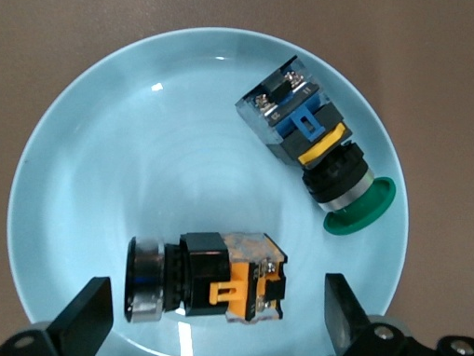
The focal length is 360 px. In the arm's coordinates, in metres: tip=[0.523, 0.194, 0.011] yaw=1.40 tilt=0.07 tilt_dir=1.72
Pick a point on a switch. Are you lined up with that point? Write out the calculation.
Switch: at (207, 278)
Where the gripper would land: (220, 283)
Gap right in the picture ≈ -0.005 m
Gap up in the picture ≈ 0.008 m
Picture right, in the arm's axes = (cos(yaw), sin(yaw)) = (cos(1.40), sin(1.40)) = (0.170, 0.985)
Picture up, in the arm's axes = (-sin(yaw), cos(yaw)) = (-0.985, 0.170)
Move = gap right × picture right + gap up × picture up = -0.005 × (0.170, 0.985) + 0.008 × (-0.985, 0.170) = (-0.009, -0.004) m
New position = tip + move = (0.523, 0.194) + (-0.009, -0.004) = (0.514, 0.190) m
Length of the move = √((-0.009)² + (-0.004)²) = 0.010 m
Lined up (within 0.02 m)? 0.010 < 0.02, so yes
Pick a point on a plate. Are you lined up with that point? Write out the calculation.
Plate: at (100, 162)
Where the gripper would land: (220, 283)
Gap right in the picture ≈ -0.057 m
Gap up in the picture ≈ 0.055 m
Picture right, in the arm's axes = (cos(yaw), sin(yaw)) = (cos(1.40), sin(1.40)) = (0.170, 0.985)
Picture up, in the arm's axes = (-sin(yaw), cos(yaw)) = (-0.985, 0.170)
Move = gap right × picture right + gap up × picture up = -0.057 × (0.170, 0.985) + 0.055 × (-0.985, 0.170) = (-0.064, -0.047) m
New position = tip + move = (0.523, 0.194) + (-0.064, -0.047) = (0.459, 0.147) m
Length of the move = √((-0.064)² + (-0.047)²) = 0.079 m
Lined up (within 0.02 m)? 0.079 ≥ 0.02, so no
